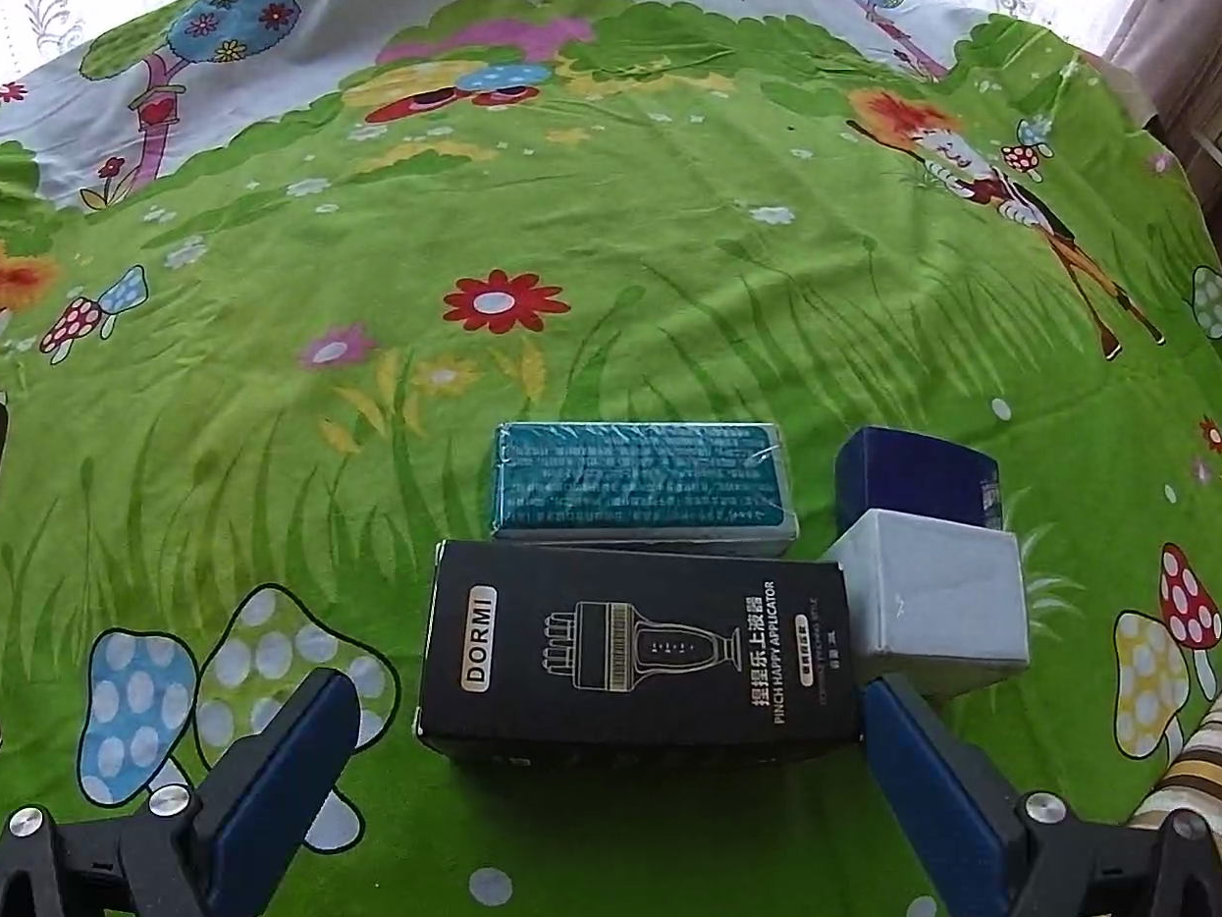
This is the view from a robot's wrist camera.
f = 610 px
[request] depth relative to the camera, the white box at (934, 592) vs the bright green cartoon cloth at (203, 313): farther or closer?
[reply] closer
[request] The black DORMI box at (557, 654) stays where it is. Does the bright green cartoon cloth at (203, 313) need to move up or down in the image to get there?
[reply] down
[request] To end up at the bright green cartoon cloth at (203, 313), does the black DORMI box at (557, 654) have to move farther from the camera or closer to it?
[reply] farther
[request] With the bright green cartoon cloth at (203, 313) as the goal, is the required motion of the white box at (934, 592) to the left or to the right in the image?
[reply] left
